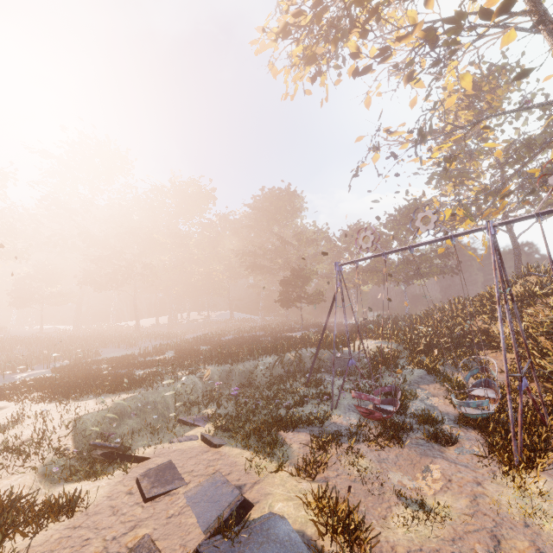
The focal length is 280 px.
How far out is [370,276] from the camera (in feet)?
162

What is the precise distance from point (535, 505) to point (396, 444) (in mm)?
3647

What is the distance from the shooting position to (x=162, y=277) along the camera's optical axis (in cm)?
6100

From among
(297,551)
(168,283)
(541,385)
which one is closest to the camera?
(297,551)

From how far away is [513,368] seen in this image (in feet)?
44.8

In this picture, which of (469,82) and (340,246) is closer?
(469,82)

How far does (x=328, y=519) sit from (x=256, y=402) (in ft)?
25.9

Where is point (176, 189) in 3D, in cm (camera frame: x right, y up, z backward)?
(-2139, 1861, -5925)

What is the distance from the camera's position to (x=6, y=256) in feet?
146

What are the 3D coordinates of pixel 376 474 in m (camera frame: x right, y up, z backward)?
(2.55, -5.07, -7.07)

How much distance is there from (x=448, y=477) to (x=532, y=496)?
5.06ft

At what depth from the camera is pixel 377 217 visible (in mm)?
20125

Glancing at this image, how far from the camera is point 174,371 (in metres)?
17.7

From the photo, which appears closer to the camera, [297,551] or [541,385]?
[297,551]

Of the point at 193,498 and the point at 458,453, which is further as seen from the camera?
the point at 458,453

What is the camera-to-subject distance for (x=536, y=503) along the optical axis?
548 cm

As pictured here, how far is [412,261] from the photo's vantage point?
137 feet

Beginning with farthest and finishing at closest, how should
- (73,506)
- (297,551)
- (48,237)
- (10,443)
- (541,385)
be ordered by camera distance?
(48,237), (541,385), (10,443), (73,506), (297,551)

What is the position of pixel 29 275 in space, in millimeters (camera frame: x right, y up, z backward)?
(-44693, 235, -50094)

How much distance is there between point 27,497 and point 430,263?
4643 cm

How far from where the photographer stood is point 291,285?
38.1 m

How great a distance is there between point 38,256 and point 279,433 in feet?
249

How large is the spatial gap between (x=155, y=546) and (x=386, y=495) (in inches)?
196
